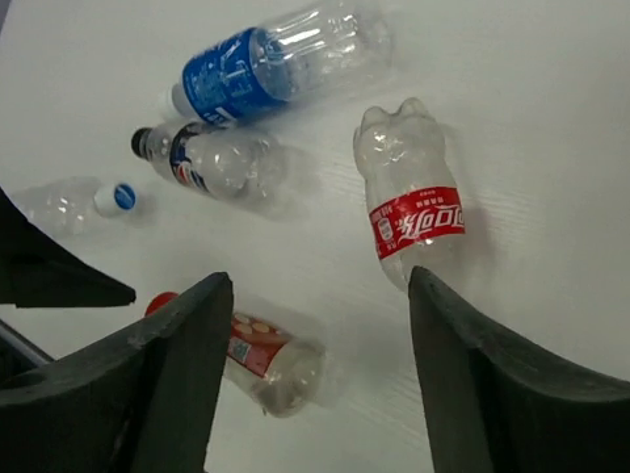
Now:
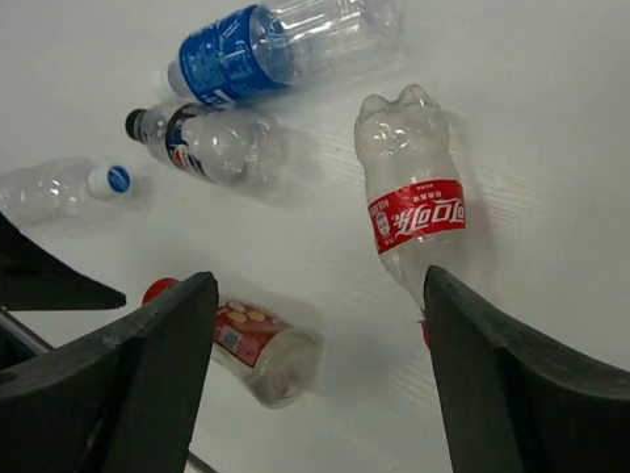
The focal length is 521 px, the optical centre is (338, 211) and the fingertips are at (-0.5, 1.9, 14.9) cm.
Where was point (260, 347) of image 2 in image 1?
[269, 357]
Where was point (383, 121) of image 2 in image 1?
[383, 133]
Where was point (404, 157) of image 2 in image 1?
[404, 166]
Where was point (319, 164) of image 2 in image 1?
[318, 179]
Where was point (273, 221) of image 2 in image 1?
[274, 235]
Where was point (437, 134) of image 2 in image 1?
[434, 145]
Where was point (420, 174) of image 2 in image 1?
[419, 182]
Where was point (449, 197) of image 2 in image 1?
[450, 203]
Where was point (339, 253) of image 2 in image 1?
[339, 265]
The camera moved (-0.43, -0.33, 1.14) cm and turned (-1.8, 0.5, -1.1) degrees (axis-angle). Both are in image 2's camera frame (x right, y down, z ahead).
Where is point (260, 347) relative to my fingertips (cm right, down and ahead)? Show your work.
Same point in image 1: (269, 357)
Lens distortion: small
Without the rotation = (269, 357) rotated by (1.8, -0.5, 1.1) degrees = (262, 338)
Disparity in y = 338 − 347 = -9 px, too small to triangulate
Depth by eye ≈ 33.5 cm
Right of the camera = (x − centre x) × depth / focal length = (260 − 338) × 33.5 / 521 = -5.0 cm
Down from the camera = (y − centre y) × depth / focal length = (347 − 211) × 33.5 / 521 = 8.7 cm
Offset = (right, down, depth) − fingertips = (-5.0, 8.7, 33.5) − (-0.5, 1.9, 14.9) = (-4.5, 6.8, 18.6) cm
Would the fingertips close on that exact spot? no
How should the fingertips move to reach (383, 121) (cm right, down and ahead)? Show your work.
Same point in image 1: (383, 133)
Lens distortion: small
Without the rotation = (383, 133) rotated by (1.8, -0.5, 1.1) degrees = (380, 117)
Disparity in y = 117 − 121 = -4 px, too small to triangulate
Depth by eye ≈ 32.9 cm
Right of the camera = (x − centre x) × depth / focal length = (383 − 338) × 32.9 / 521 = 2.8 cm
Down from the camera = (y − centre y) × depth / focal length = (121 − 211) × 32.9 / 521 = -5.7 cm
Offset = (right, down, depth) − fingertips = (2.8, -5.7, 32.9) − (-0.5, 1.9, 14.9) = (3.3, -7.6, 18.0) cm
Would the fingertips close on that exact spot? no
